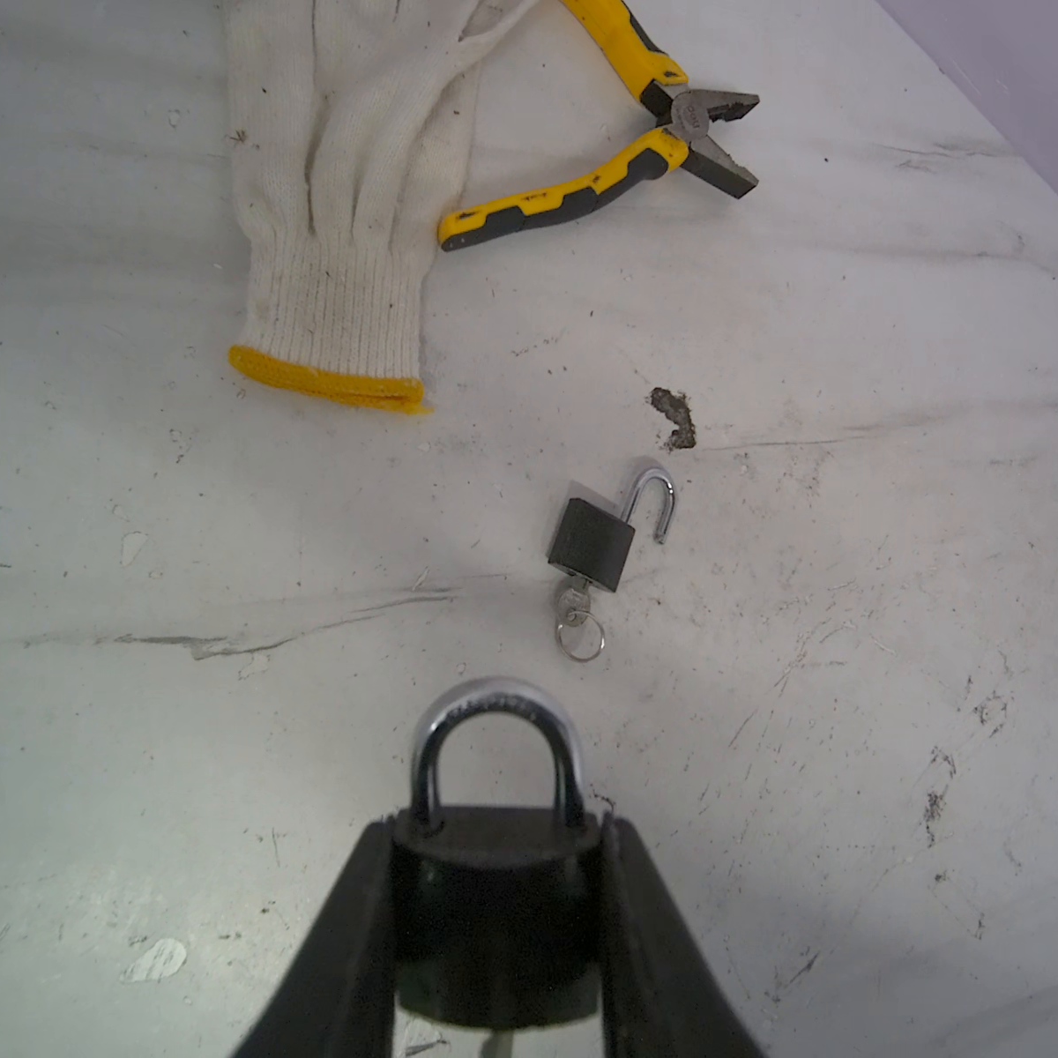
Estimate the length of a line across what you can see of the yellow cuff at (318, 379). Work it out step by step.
Actual size ≈ 6.8 cm
Edges: (230, 363), (422, 399)
Size in the image = √((422 - 230)² + (399 - 363)²) = 195 px
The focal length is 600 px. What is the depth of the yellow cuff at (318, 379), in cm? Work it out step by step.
Depth = focal length · actual size / size in the image = 600 · 6.8 / 195 = 20.9 cm
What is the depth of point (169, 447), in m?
0.21
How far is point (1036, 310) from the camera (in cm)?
37.8
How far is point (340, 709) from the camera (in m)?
0.22
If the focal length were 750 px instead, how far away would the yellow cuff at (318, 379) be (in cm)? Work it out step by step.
Depth = focal length · actual size / size in the image = 750 · 6.8 / 195 = 26.2 cm
